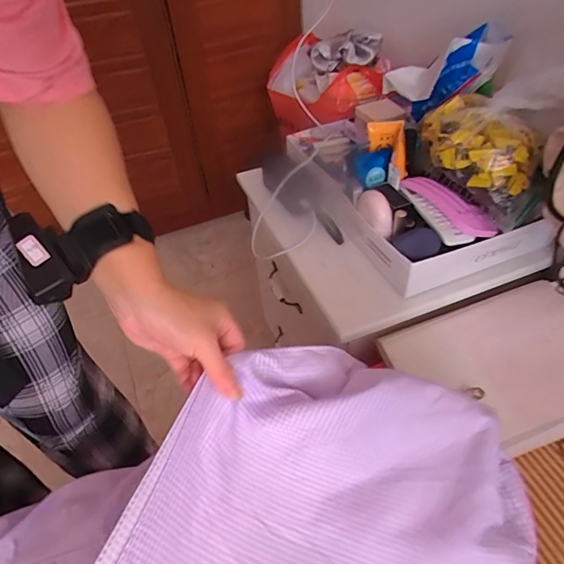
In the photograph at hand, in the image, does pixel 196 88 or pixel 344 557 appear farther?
pixel 196 88

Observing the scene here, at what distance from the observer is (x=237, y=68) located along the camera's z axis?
4.148ft

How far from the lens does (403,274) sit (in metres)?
0.580

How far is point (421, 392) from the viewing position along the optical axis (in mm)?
400

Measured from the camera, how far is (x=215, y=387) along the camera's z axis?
0.362 meters

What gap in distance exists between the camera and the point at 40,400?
511 millimetres

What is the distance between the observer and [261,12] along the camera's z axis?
124.6cm

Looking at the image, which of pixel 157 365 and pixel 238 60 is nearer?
pixel 157 365

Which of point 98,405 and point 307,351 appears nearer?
point 307,351

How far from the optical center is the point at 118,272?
340 mm

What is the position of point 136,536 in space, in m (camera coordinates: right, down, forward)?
(-0.101, 0.176, 0.299)

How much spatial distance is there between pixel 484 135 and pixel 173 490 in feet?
1.800

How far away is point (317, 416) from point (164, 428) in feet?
2.630

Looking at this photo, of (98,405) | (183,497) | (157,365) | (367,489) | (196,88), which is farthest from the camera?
(196,88)

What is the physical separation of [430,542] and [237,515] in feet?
0.518

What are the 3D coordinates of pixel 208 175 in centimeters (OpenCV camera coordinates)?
(-24.2, -34.9, 141.8)

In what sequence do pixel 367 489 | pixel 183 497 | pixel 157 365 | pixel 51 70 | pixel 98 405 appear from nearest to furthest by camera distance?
pixel 51 70 < pixel 183 497 < pixel 367 489 < pixel 98 405 < pixel 157 365

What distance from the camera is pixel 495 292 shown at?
2.053ft

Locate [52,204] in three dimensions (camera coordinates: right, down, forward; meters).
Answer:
(-0.186, -0.063, 0.350)

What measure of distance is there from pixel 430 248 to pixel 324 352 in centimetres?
23.4

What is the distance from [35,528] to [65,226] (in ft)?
1.142

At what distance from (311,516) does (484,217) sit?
0.434m

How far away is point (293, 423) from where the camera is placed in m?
0.383
